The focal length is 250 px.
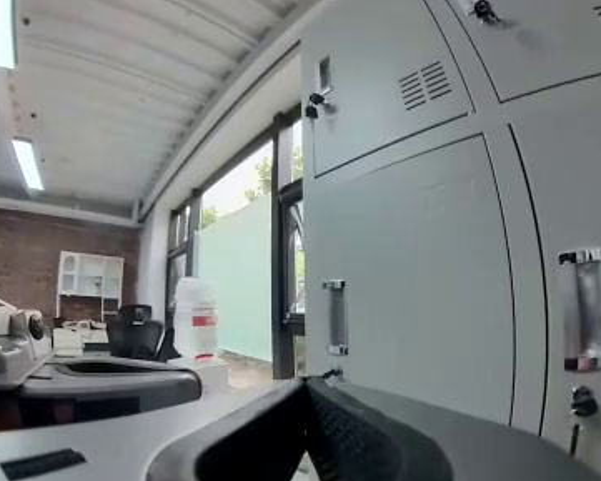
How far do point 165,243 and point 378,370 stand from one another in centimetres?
362.6

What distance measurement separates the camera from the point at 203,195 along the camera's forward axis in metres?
2.773

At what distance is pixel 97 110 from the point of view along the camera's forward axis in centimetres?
178.2

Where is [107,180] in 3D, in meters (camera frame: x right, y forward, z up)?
(-2.613, 2.928, 0.828)

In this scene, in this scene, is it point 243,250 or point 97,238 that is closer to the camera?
point 243,250

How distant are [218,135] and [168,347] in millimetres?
1819

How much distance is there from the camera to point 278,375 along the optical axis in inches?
53.04

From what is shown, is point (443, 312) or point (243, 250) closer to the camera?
point (443, 312)

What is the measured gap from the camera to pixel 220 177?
2461mm

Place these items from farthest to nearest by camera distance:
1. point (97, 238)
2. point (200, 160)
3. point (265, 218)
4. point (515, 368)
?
point (97, 238)
point (200, 160)
point (265, 218)
point (515, 368)

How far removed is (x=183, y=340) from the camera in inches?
49.72

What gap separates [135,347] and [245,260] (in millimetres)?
1207

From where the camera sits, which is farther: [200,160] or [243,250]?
[200,160]

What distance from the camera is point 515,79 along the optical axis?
0.663 ft

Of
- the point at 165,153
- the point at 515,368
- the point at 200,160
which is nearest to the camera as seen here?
the point at 515,368

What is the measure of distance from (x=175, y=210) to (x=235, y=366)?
2418 mm

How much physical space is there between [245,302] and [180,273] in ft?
5.160

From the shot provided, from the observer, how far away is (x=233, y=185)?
7.388 ft

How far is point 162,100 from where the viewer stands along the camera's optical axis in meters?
1.834

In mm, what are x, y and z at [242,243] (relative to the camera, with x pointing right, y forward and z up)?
(-464, 1980, -25)

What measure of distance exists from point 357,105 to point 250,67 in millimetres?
1464

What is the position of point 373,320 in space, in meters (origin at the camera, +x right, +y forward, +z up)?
(0.093, 0.302, -0.102)

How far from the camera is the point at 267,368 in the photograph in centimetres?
166.3
